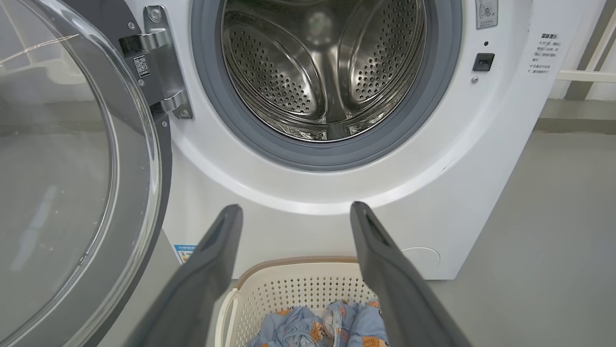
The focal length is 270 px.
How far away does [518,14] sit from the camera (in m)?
0.29

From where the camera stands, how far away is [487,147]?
0.38 m

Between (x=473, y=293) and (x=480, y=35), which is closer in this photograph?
(x=480, y=35)

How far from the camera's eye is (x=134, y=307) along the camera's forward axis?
54.5 centimetres

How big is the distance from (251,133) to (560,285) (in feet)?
2.32

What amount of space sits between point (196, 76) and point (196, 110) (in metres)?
0.05

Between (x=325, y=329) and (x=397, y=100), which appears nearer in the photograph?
(x=397, y=100)

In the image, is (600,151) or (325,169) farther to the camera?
(600,151)

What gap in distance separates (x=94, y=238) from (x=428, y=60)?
0.41 m

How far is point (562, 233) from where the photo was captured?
690 mm

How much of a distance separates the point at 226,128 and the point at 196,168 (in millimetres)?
77

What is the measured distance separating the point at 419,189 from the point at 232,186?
29.0 cm

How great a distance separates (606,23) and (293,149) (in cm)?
146.7

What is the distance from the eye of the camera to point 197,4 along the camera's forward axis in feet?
0.94

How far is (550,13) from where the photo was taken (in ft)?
0.91

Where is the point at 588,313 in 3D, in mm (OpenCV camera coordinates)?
(552, 277, 519)

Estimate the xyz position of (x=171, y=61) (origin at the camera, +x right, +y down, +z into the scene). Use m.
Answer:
(-0.159, -0.131, 0.312)

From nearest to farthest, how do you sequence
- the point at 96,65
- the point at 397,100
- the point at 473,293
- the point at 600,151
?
the point at 96,65 → the point at 397,100 → the point at 473,293 → the point at 600,151

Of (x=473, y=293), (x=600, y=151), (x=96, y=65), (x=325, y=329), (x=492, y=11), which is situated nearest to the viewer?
(x=96, y=65)

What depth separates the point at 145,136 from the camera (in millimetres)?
225

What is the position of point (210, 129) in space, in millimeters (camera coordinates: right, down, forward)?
(-136, -61, 382)

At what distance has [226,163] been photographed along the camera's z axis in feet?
1.37

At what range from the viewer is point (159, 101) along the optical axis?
31.0 cm
